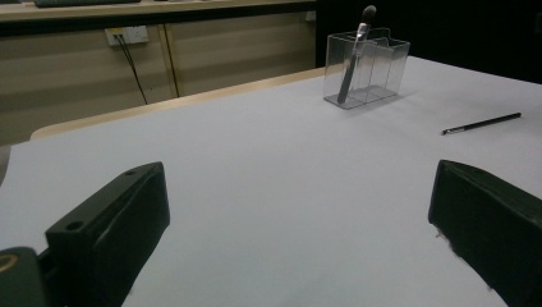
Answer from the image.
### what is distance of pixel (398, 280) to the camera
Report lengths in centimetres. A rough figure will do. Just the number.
19

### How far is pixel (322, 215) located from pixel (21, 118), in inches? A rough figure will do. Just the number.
57

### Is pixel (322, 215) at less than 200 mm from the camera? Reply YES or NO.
NO

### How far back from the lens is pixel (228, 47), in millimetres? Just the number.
1522

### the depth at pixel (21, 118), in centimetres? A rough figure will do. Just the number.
117

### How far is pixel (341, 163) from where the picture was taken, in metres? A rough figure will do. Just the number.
0.31

